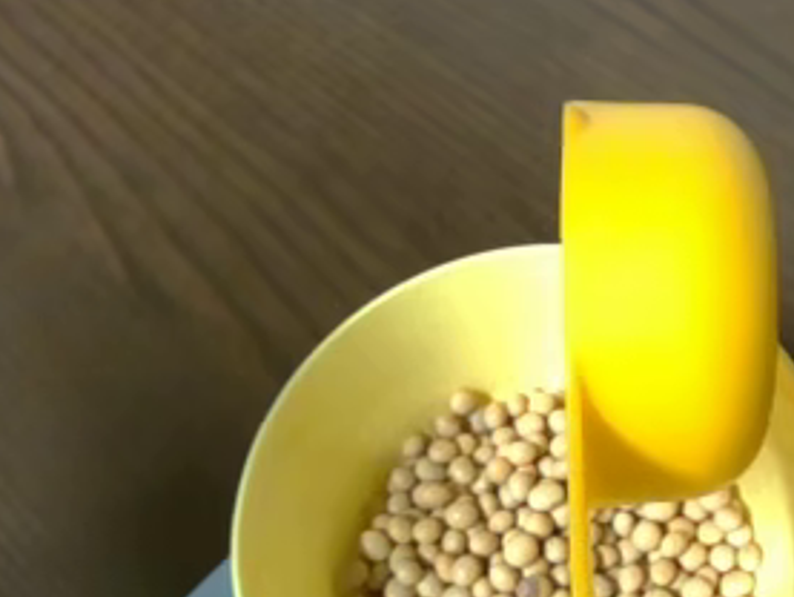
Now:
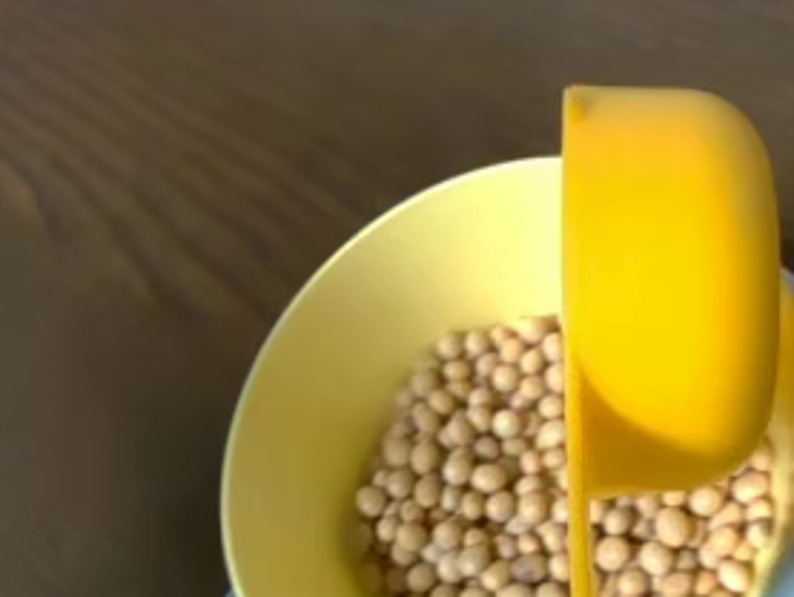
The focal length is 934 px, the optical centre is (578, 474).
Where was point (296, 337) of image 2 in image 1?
[327, 371]
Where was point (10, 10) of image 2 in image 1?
out of view
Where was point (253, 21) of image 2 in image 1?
[272, 25]
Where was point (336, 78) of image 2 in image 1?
[352, 101]
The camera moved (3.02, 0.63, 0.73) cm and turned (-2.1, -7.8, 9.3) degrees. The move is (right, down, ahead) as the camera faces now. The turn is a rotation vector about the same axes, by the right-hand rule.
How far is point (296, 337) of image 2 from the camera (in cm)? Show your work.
In image 1: (327, 371)
Lens distortion: small
With the camera's turn undone = (327, 371) rotated by (2.1, 7.8, -9.3) degrees = (442, 371)
Shift in x = 442 − 296 = 146 px
Pixels from centre = 442 − 578 = -136 px
Depth = (focal length × move right − pixels from centre × move ahead) / shift = (934 × 3.02 − (-136) × 0.73) / 146 = (2820.68 − (-99.28)) / 146 = 2919.96 / 146 = 20.0 cm
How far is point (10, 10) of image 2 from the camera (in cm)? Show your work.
In image 1: out of view, so can't triangulate
Depth by eye ≈ 42.2 cm
